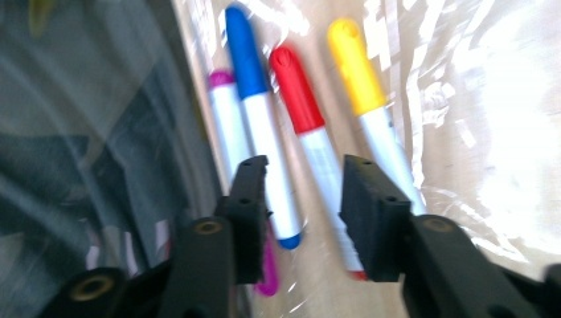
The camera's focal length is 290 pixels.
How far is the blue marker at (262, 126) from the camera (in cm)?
15.5
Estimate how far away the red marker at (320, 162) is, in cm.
15.0
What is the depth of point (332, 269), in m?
0.177
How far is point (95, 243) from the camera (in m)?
0.192
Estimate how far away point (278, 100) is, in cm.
16.0
